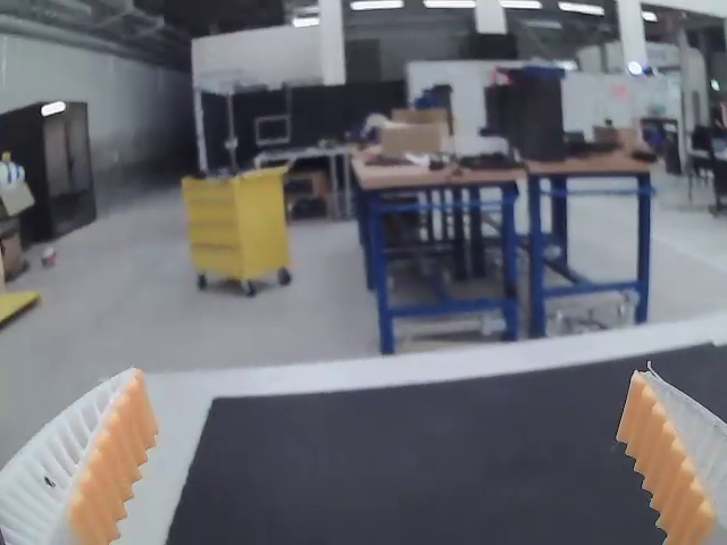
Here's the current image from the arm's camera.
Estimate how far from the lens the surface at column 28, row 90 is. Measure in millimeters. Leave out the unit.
6246

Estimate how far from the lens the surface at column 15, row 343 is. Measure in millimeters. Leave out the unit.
3698

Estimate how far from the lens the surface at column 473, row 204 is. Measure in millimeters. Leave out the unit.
3132

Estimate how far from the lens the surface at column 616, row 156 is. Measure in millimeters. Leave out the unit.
3129

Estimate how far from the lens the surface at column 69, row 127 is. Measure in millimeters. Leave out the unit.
6995

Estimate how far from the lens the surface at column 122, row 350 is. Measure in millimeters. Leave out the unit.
3569

